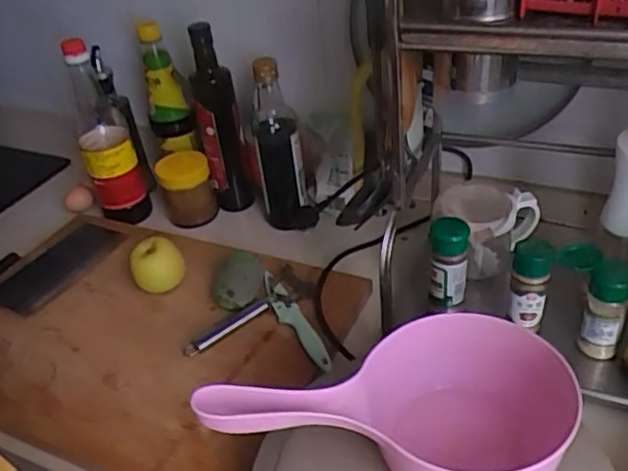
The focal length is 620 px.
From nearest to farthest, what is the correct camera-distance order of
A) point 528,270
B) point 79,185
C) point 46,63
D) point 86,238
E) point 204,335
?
1. point 528,270
2. point 204,335
3. point 86,238
4. point 79,185
5. point 46,63

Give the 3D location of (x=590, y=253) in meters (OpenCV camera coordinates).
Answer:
(0.270, 0.017, 0.611)

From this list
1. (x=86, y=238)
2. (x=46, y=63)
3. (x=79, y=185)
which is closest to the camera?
(x=86, y=238)

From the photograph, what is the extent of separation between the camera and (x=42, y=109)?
127.8 cm

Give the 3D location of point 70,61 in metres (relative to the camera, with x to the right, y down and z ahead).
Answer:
(-0.337, -0.241, 0.862)

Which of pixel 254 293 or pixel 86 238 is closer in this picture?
pixel 254 293

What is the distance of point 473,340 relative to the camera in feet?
1.642

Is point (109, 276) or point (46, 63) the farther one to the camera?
point (46, 63)

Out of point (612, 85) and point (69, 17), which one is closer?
point (612, 85)

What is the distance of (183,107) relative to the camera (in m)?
0.982

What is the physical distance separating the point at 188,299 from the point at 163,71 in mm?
371

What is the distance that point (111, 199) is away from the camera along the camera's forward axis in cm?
103.2

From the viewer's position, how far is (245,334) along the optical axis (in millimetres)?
732

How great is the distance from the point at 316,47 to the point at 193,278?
0.390 meters

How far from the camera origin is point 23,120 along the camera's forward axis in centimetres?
130.0

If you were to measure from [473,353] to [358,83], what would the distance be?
1.735ft

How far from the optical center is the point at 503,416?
0.518 m

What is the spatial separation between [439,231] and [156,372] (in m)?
0.344

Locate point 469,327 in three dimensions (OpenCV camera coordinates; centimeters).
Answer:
(12.3, 7.3, 49.5)

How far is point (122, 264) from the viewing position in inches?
34.17

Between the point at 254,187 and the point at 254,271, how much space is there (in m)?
0.244

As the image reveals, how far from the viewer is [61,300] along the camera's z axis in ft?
2.718

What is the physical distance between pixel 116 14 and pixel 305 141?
40.5 centimetres
